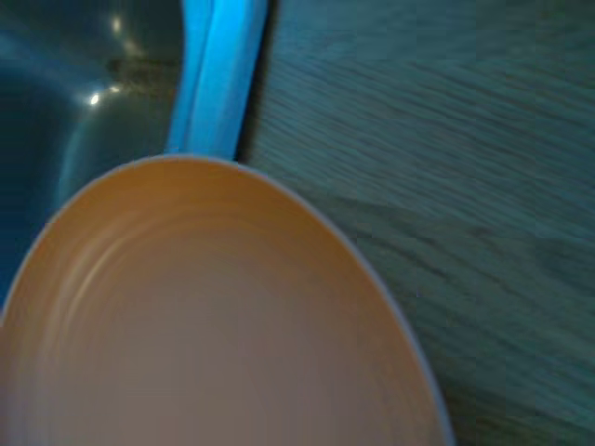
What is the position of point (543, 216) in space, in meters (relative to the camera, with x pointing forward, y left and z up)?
(0.179, -0.076, 0.003)

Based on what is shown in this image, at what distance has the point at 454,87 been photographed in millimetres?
199

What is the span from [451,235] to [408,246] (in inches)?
0.64

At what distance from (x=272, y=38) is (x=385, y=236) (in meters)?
0.11

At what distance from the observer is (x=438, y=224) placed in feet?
0.65

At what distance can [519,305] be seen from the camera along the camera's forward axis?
17.9 centimetres

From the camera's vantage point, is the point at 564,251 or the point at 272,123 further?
the point at 272,123

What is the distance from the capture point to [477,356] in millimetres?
184

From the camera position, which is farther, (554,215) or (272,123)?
(272,123)

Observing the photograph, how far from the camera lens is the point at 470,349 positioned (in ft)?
0.61

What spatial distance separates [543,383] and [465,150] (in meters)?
0.08

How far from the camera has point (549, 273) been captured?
0.18 metres

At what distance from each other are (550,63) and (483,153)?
0.04 m

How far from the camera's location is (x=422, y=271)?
198 millimetres

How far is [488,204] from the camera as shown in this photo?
0.19 m

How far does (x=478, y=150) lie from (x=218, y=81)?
0.12m

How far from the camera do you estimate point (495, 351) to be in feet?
0.60

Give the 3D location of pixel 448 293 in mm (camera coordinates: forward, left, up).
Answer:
(192, -49, -23)

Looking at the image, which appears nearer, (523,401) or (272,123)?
(523,401)

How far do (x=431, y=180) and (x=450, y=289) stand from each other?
3.9cm

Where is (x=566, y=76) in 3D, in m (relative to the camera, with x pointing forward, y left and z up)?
(0.180, -0.084, 0.048)
